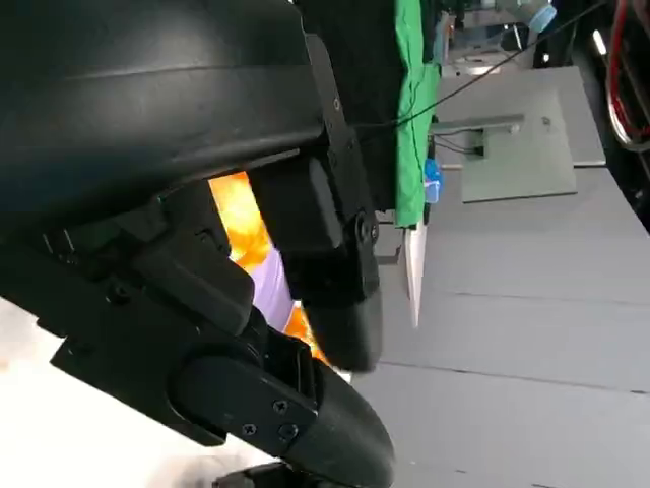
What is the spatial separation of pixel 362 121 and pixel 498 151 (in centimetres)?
81.6

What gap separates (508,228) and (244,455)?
199.4cm

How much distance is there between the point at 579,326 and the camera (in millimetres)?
1664

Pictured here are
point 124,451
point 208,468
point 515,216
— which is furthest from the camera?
point 515,216

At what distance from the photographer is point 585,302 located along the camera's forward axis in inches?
67.57

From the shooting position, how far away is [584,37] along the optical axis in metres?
5.51

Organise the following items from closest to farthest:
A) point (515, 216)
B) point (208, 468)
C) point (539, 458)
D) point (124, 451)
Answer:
1. point (124, 451)
2. point (208, 468)
3. point (539, 458)
4. point (515, 216)

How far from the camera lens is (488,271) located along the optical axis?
1.95 meters

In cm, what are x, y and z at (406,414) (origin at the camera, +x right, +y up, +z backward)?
(32.4, -72.0, -169.6)

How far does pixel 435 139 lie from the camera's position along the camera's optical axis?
1614 millimetres

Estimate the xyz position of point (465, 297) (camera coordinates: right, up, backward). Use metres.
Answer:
(0.645, -0.249, -1.910)

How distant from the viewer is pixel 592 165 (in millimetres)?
2147

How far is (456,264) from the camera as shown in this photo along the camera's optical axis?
6.651ft

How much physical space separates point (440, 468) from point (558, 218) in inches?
51.98

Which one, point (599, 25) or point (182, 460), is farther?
point (599, 25)

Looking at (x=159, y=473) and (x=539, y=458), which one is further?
(x=539, y=458)

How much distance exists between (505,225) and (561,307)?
517 mm

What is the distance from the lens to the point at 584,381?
60.69 inches

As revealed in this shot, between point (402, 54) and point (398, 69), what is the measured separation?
0.102 ft

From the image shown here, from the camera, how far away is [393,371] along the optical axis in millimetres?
1821

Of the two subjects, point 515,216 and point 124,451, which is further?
point 515,216

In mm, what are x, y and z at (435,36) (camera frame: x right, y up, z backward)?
(305, 611, -1155)

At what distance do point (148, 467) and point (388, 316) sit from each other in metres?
1.81
